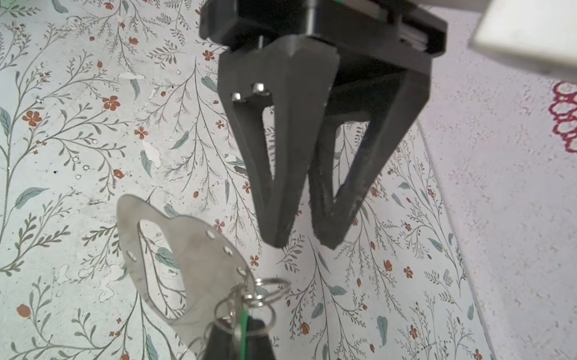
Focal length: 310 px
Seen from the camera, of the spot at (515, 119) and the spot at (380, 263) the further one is the spot at (515, 119).
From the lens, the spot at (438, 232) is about 56.6 centimetres away.
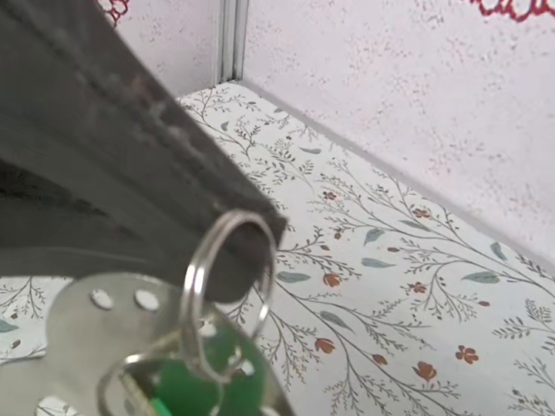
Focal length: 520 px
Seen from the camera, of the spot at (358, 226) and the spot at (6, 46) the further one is the spot at (358, 226).
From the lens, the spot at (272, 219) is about 8.0 centimetres away.
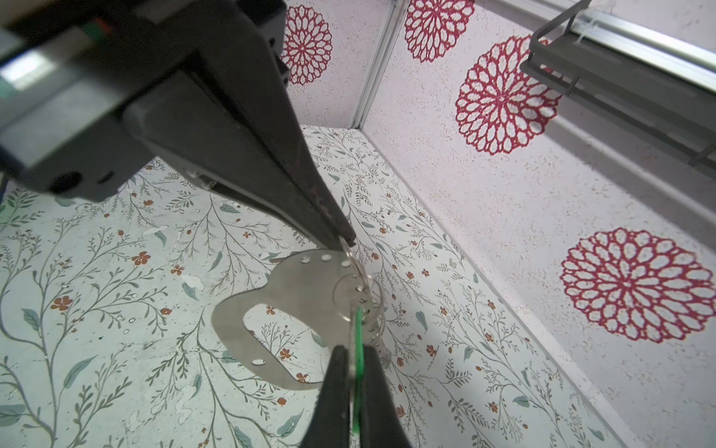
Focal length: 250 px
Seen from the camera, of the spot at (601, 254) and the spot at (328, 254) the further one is the spot at (601, 254).
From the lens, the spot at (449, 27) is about 59.4 centimetres away.
